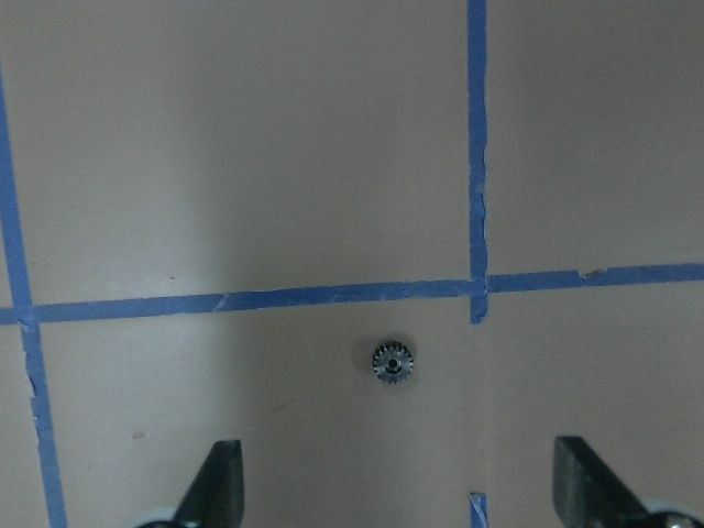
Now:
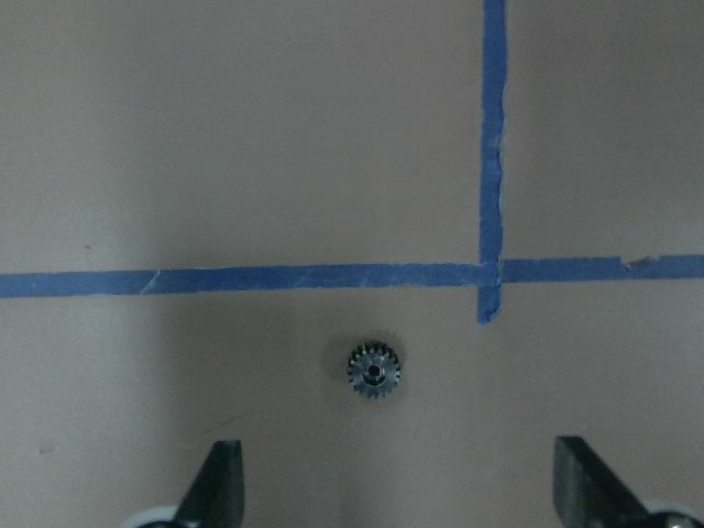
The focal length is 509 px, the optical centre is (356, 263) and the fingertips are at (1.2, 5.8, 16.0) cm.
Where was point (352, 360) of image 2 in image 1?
[376, 355]
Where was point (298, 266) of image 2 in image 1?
[333, 286]
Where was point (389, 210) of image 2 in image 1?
[400, 241]
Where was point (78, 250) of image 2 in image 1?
[165, 280]
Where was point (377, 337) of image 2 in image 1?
[394, 337]
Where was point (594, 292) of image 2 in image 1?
[559, 298]
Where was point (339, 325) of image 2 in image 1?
[364, 329]
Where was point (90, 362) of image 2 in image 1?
[174, 366]
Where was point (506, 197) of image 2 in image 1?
[489, 229]
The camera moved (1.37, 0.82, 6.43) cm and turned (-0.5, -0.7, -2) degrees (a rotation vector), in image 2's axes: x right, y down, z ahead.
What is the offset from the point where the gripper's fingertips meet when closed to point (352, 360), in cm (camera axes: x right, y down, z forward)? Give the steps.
Match in image 1: (376, 355)
Lens distortion: small
Corrected for the turn = (376, 355) rotated by (0.5, 0.7, 2) degrees = (379, 351)
Shift in x = 379 − 352 = 27 px
Pixels from centre = 379 − 356 = 23 px
Depth = (focal length × move right − pixels from centre × move ahead) ÷ shift = (509 × 1.37 − 23 × 6.43) ÷ 27 = (697.33 − 147.89) ÷ 27 = 549.44 ÷ 27 = 20.3 cm
Right of the camera = (x − centre x) × depth ÷ focal length = (352 − 356) × 20.3 ÷ 509 = -0.2 cm
Down from the camera = (y − centre y) × depth ÷ focal length = (360 − 263) × 20.3 ÷ 509 = 3.9 cm
Offset = (right, down, depth) − fingertips = (-0.2, 3.9, 20.3) − (1.2, 5.8, 16.0) = (-1.4, -1.9, 4.3) cm
Would closing now pinch that exact spot? no
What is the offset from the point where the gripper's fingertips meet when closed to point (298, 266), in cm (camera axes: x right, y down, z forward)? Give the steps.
Match in image 1: (333, 286)
Lens distortion: small
Corrected for the turn = (333, 286) rotated by (0.5, 0.7, 2) degrees = (339, 281)
Shift in x = 339 − 298 = 41 px
Pixels from centre = 339 − 356 = -17 px
Depth = (focal length × move right − pixels from centre × move ahead) ÷ shift = (509 × 1.37 − (-17) × 6.43) ÷ 41 = (697.33 − (-109.31)) ÷ 41 = 806.64 ÷ 41 = 19.7 cm
Right of the camera = (x − centre x) × depth ÷ focal length = (298 − 356) × 19.7 ÷ 509 = -2.2 cm
Down from the camera = (y − centre y) × depth ÷ focal length = (266 − 263) × 19.7 ÷ 509 = 0.1 cm
Offset = (right, down, depth) − fingertips = (-2.2, 0.1, 19.7) − (1.2, 5.8, 16.0) = (-3.4, -5.7, 3.7) cm
Would closing now pinch that exact spot? no
